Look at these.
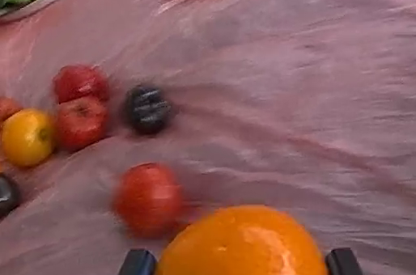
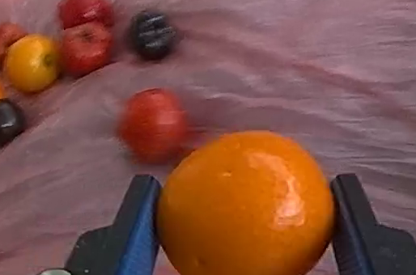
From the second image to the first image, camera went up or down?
up

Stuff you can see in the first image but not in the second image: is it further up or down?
up

